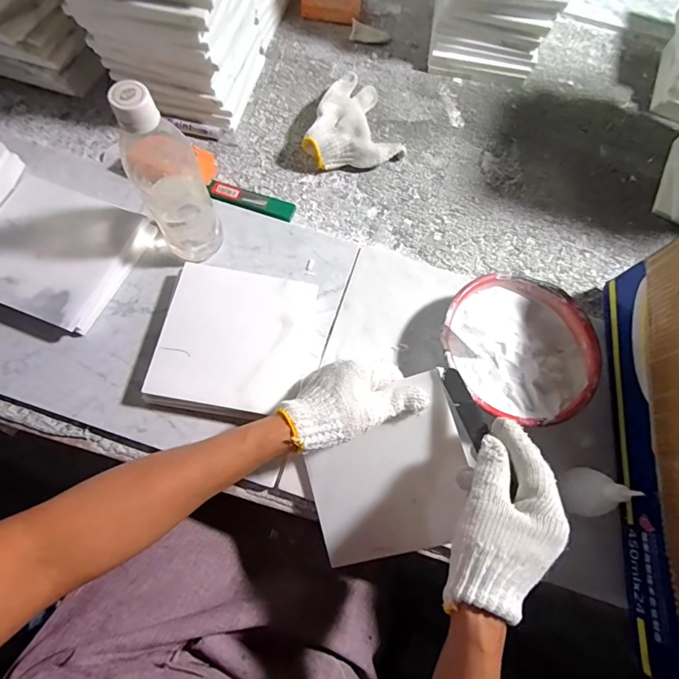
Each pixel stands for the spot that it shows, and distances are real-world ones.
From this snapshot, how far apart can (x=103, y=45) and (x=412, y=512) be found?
634mm

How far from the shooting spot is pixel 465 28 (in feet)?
1.909

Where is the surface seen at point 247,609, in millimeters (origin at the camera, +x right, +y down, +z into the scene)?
(-95, 279, 422)

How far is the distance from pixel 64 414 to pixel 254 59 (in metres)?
0.530

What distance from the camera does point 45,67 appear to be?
52.4 centimetres

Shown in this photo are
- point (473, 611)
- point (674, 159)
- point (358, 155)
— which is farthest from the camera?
point (674, 159)

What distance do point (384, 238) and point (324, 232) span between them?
0.079 metres

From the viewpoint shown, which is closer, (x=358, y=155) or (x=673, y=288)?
(x=673, y=288)

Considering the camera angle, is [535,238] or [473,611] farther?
[535,238]

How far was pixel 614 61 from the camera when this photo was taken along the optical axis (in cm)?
67.2

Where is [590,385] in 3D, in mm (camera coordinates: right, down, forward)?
(260, 48, 424)

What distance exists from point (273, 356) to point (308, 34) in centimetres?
55.3

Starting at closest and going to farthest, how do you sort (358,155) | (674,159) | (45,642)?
(45,642) < (358,155) < (674,159)

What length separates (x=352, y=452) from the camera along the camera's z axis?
16.01 inches

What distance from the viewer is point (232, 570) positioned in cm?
47.0

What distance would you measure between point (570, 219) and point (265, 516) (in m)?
0.570

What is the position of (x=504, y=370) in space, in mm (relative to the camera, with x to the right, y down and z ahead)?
(178, 34, 440)

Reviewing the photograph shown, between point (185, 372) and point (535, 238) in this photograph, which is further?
point (535, 238)

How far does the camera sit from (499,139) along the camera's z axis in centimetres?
60.7

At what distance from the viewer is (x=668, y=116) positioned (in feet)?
2.043

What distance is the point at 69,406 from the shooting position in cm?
42.9

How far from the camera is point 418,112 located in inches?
24.16

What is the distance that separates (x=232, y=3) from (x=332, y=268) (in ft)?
1.068
